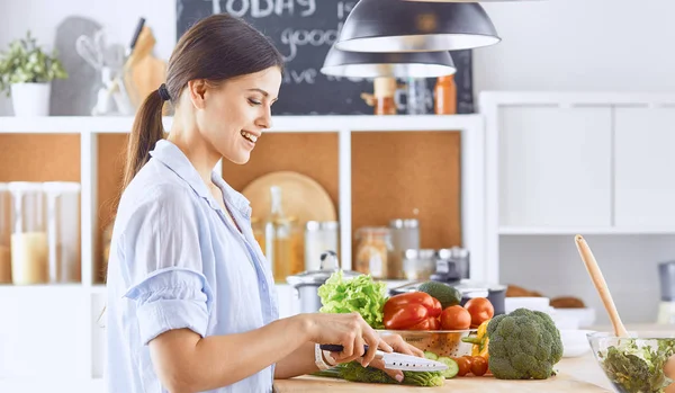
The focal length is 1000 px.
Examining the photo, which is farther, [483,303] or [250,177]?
[250,177]

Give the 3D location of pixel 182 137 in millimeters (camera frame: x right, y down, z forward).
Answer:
(-292, -110, 1892)

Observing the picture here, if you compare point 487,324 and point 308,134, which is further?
point 308,134

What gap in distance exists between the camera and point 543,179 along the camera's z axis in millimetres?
4309

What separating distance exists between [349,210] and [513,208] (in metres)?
0.70

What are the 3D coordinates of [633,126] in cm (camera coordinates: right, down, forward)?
(128, -30, 434)

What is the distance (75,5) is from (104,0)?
0.13 meters

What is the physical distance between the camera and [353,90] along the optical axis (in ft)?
14.7

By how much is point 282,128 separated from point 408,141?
0.70 m

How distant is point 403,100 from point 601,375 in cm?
227

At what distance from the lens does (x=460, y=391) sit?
6.77ft

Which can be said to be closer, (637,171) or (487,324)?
(487,324)

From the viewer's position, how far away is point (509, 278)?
15.4ft

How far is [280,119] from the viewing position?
4.25 m

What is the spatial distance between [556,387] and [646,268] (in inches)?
113

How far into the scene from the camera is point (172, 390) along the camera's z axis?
1667 millimetres

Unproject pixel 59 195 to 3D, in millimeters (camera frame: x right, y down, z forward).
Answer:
(-1211, -5, 4363)

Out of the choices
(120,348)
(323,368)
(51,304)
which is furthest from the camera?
(51,304)

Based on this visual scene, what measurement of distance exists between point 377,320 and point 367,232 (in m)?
2.04

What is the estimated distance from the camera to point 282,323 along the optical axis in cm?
176

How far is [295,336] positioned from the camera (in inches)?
69.3

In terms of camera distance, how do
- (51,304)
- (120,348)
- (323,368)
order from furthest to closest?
(51,304)
(323,368)
(120,348)

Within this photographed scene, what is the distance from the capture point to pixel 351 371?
222cm
